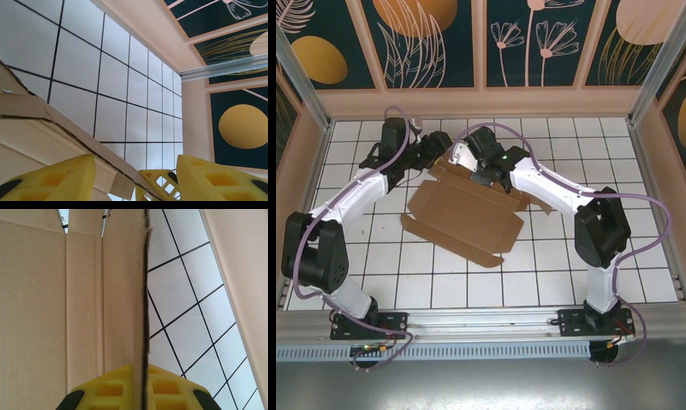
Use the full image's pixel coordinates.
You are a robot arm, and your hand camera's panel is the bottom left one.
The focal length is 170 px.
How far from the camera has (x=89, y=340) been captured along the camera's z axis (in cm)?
22.7

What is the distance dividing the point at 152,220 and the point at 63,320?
22.1cm

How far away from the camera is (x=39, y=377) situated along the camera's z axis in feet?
0.65

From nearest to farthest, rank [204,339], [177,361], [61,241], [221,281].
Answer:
[61,241] < [177,361] < [204,339] < [221,281]

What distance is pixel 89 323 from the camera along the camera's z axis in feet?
0.75

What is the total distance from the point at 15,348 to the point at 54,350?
0.139ft

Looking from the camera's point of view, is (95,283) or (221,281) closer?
(95,283)

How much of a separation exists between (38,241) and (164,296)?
202mm

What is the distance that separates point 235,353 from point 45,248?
0.44 meters

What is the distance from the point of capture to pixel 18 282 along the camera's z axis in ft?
0.62

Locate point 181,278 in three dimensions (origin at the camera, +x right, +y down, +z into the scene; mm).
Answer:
(90, -62, 313)

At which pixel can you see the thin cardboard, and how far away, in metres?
[63,293], 0.212 metres

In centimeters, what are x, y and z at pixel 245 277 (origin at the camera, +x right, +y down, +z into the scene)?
(25.2, -7.6, 37.1)

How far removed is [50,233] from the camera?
8.15 inches

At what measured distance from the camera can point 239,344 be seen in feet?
1.32

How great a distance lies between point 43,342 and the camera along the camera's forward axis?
0.20m

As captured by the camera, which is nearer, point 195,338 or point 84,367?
point 84,367

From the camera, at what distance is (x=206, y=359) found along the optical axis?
0.34 m
